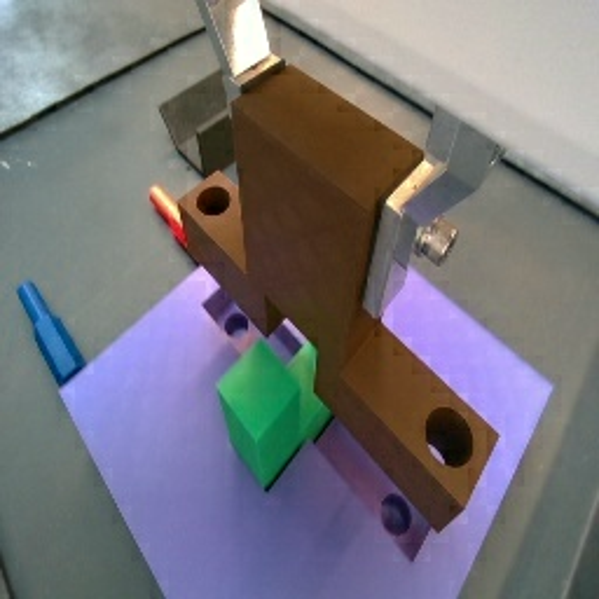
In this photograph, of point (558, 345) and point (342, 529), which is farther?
point (558, 345)

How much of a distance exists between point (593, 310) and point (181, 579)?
37.5cm

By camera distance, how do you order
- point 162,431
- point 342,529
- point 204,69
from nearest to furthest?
point 342,529
point 162,431
point 204,69

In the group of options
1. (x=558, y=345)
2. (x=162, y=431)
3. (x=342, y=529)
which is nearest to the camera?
(x=342, y=529)

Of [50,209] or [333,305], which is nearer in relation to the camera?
[333,305]

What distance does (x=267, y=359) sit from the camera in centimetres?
18.6

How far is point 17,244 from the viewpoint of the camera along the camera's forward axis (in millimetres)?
371

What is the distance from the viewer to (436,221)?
0.11 metres

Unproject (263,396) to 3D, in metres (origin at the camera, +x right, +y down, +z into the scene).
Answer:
(-0.014, 0.034, 0.177)

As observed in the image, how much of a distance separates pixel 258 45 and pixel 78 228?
320 millimetres

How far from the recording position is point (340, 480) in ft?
0.69

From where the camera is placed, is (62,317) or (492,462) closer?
(492,462)

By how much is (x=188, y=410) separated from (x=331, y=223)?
15.0 cm

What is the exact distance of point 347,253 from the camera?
4.88 inches

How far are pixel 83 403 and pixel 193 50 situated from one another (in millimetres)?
471

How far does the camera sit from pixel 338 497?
0.676 ft

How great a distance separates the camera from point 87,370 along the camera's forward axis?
9.51 inches

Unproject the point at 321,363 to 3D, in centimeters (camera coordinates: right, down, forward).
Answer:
(1.4, 2.2, 17.3)

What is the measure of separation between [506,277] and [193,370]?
0.970ft

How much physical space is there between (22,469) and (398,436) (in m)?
0.27

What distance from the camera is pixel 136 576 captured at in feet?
0.77

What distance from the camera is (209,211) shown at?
233 millimetres

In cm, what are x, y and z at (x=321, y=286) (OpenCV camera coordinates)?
(1.1, -0.5, 14.4)
